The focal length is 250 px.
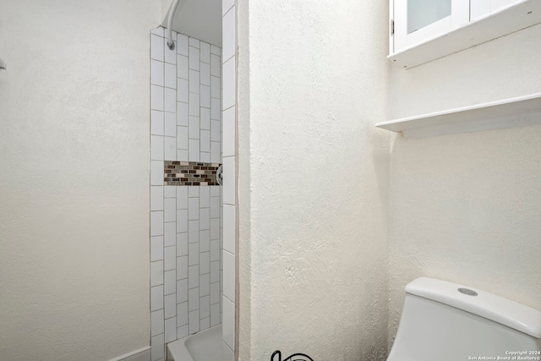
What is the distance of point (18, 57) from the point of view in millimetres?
1136

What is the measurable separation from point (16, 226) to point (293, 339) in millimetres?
1305

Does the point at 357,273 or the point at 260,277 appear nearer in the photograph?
the point at 260,277

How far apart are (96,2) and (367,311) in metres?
1.99

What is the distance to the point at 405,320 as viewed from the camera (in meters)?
0.87

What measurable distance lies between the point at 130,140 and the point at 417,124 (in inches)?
56.0

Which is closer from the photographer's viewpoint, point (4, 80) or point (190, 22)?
point (4, 80)

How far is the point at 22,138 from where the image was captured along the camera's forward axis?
45.1 inches

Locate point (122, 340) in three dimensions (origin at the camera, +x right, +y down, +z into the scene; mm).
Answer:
(-832, 896, 1409)

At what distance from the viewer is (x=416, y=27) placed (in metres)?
0.90

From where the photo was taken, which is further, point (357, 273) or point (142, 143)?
point (142, 143)

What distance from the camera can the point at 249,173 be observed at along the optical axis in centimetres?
69

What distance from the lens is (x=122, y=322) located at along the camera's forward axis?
1412 millimetres

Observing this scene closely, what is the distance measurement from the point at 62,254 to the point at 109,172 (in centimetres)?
45

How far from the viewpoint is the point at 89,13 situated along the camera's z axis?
1307 millimetres

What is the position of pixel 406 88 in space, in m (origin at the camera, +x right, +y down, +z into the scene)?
(0.57, -0.39, 1.06)

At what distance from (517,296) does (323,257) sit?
1.98 ft

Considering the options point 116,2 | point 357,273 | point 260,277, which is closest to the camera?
point 260,277

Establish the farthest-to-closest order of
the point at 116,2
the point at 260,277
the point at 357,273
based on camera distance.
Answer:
the point at 116,2, the point at 357,273, the point at 260,277

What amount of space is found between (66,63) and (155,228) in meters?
0.96

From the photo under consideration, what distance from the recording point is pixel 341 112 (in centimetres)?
90

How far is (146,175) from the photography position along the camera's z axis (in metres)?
1.49

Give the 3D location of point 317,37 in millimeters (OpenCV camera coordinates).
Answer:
(156, -474, 833)
